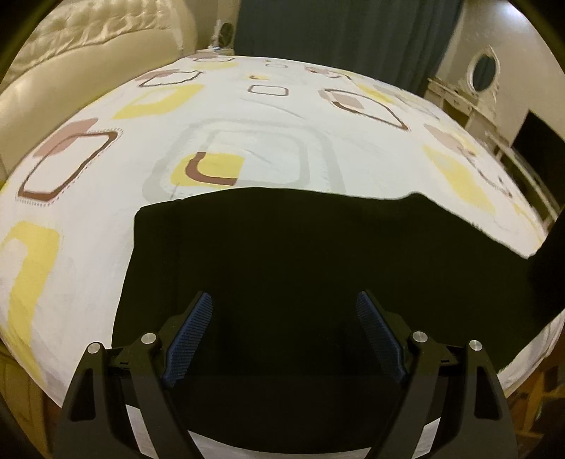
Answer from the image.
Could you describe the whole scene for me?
A bedroom is seen from a gripper whose dark fingers with blue pads reach in from the bottom of the view. A black cloth lies across a bed covered in a white sheet with yellow, brown and grey shapes. Around the bed are a cream tufted headboard on the left, a dark curtain at the back and a pale dressing table with an oval mirror on the right.
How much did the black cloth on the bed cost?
I can't tell what the black cloth cost from a photo.
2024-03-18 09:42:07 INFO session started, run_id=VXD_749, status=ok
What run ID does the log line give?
The log line gives the run ID as VXD_749.
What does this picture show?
It shows a black cloth spread on a bed with a patterned white sheet, with the dark, blue-padded fingers of a gripper in the foreground.
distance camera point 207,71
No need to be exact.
62 cm, roughly.
